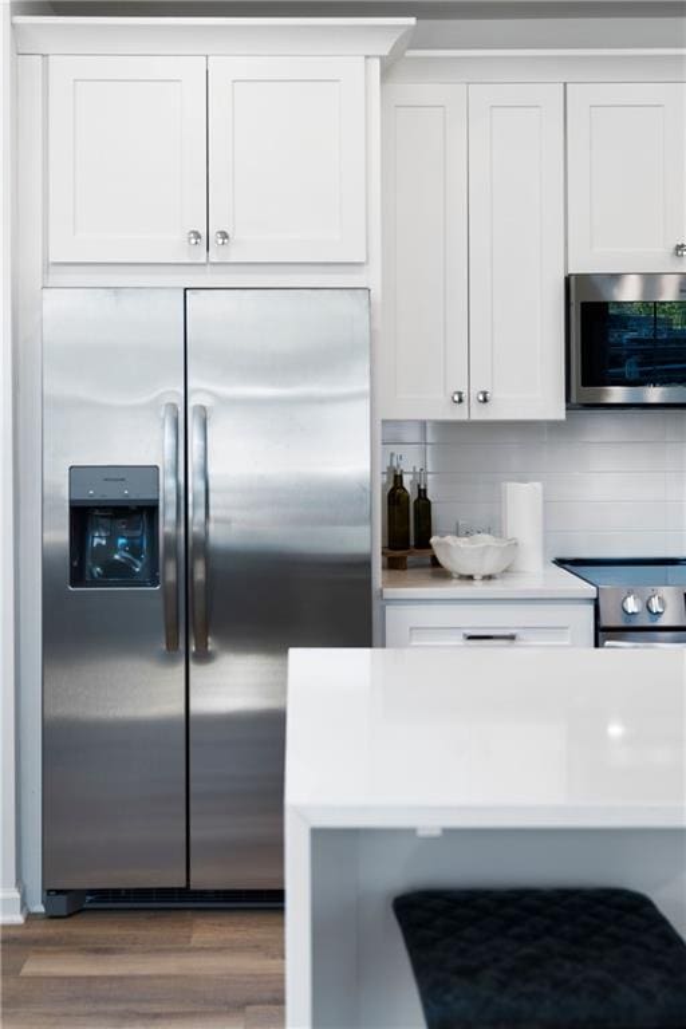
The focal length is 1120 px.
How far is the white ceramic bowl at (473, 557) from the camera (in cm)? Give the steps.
Edge pixels: (431, 548), (517, 548)
Actual span ≈ 24.6 cm
Span in pixels = 517 − 431 = 86 px
Distance from the camera = focal length × actual span / span in pixels = 1120 × 24.6 / 86 = 320.4 cm
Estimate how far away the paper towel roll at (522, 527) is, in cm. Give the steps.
Edge pixels: (521, 482), (523, 574)
Actual span ≈ 27.9 cm
Span in pixels = √((523 − 521)² + (574 − 482)²) = 92 px
Distance from the camera = focal length × actual span / span in pixels = 1120 × 27.9 / 92 = 339.7 cm
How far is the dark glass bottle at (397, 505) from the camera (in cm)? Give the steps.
Edge pixels: (398, 460), (397, 551)
Actual span ≈ 29.4 cm
Span in pixels = √((398 − 397)² + (551 − 460)²) = 91 px
Distance from the camera = focal length × actual span / span in pixels = 1120 × 29.4 / 91 = 361.8 cm
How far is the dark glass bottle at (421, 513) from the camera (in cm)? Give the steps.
Edge pixels: (422, 468), (423, 550)
Actual span ≈ 26.6 cm
Span in pixels = √((423 − 422)² + (550 − 468)²) = 82 px
Distance from the camera = focal length × actual span / span in pixels = 1120 × 26.6 / 82 = 363.3 cm
